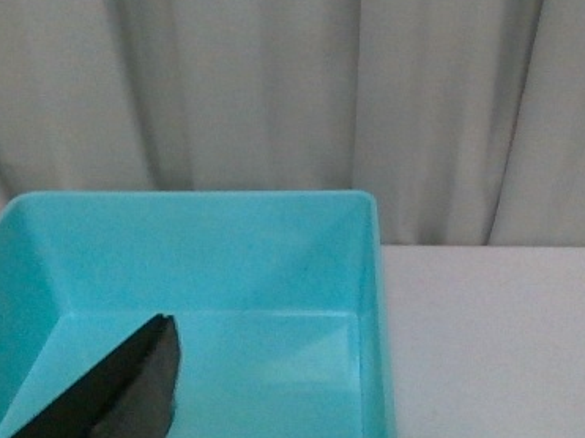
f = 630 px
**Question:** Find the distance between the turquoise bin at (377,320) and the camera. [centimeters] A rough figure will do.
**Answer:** 32 cm.

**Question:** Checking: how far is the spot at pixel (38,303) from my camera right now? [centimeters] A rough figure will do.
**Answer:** The camera is 46 cm from the spot at pixel (38,303).

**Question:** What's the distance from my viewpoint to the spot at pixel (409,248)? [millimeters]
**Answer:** The spot at pixel (409,248) sits about 540 mm away.

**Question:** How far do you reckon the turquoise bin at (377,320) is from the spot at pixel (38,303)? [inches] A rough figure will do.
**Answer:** ~10 in

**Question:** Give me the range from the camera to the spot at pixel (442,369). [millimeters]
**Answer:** 427 mm, roughly.

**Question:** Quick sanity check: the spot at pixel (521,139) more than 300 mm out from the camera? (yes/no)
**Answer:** Yes

